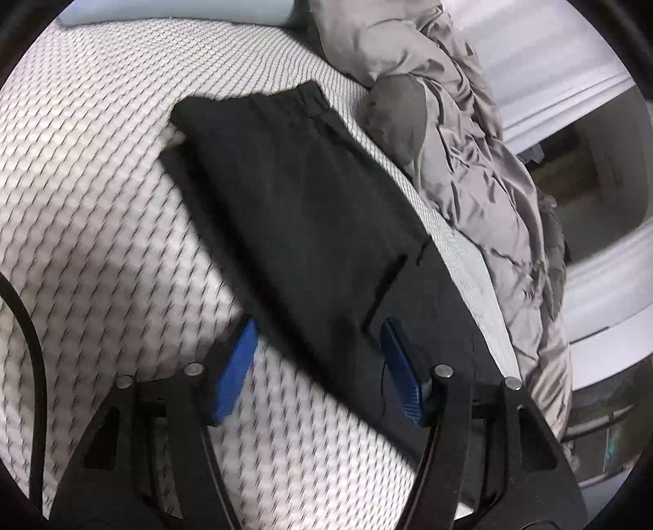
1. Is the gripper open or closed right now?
It is open
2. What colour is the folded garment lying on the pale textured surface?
Black
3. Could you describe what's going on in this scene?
A folded black garment, which looks like a pair of pants, lies on a pale, textured surface that resembles a mattress or bed cover. A crumpled grey fabric is bunched up alongside it. In the foreground, a black gripper with blue pads on its fingertips reaches toward the garment.
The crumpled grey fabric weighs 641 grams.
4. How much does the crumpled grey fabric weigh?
641 grams
5. How far does the surface at 296,475 lie from the point of view of this shot? Give it in millimetres.
103
6. Seen from the camera, which is farther off, the black pants at 327,228 or the surface at 220,195?
black pants at 327,228
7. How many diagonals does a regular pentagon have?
A regular pentagon has five diagonals.
8. i need the depth for the surface at 341,350
Give it in millimetres.
142
